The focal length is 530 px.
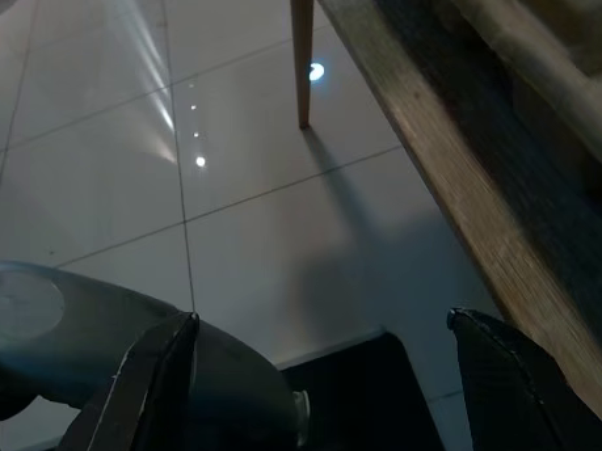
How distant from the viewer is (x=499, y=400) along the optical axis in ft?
0.290

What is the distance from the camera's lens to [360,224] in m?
0.966

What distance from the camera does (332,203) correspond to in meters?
0.999

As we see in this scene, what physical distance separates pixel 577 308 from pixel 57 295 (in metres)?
0.344

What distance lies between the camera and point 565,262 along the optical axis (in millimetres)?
142

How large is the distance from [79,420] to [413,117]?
0.149m

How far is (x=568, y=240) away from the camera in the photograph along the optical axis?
144mm

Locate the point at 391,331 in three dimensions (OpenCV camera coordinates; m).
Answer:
(0.147, 0.172, 0.864)

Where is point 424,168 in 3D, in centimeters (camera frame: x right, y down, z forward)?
(4.0, -1.9, 17.8)

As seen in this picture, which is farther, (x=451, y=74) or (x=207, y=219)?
(x=207, y=219)

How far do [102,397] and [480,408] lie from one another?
0.065 metres

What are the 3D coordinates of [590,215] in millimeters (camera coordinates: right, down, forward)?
(77, -3, 144)

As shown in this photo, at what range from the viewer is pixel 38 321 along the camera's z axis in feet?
1.167

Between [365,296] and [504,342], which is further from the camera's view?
[365,296]

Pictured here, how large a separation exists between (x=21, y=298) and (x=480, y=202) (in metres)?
0.323

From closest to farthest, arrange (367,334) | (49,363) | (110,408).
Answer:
1. (110,408)
2. (49,363)
3. (367,334)

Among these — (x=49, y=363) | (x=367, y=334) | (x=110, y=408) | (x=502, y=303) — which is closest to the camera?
(x=110, y=408)

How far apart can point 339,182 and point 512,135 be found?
85.6 cm

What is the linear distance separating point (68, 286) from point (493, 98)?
327 mm

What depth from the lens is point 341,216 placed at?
0.980 m

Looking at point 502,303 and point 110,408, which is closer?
point 110,408

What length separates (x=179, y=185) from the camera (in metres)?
1.094

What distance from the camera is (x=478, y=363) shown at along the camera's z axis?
0.099 meters
